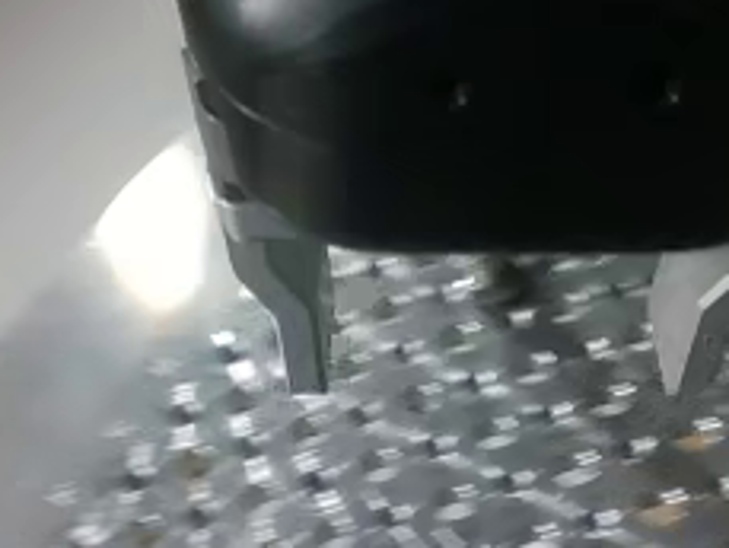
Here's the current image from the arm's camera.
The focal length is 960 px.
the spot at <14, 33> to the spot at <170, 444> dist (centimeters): 18.2
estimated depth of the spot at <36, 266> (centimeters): 27.7
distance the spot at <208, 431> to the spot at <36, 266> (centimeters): 8.0
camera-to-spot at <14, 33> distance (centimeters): 34.7
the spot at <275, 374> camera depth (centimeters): 24.0
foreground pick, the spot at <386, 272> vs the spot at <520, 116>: spot at <520, 116>
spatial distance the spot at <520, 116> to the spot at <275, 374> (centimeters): 16.7
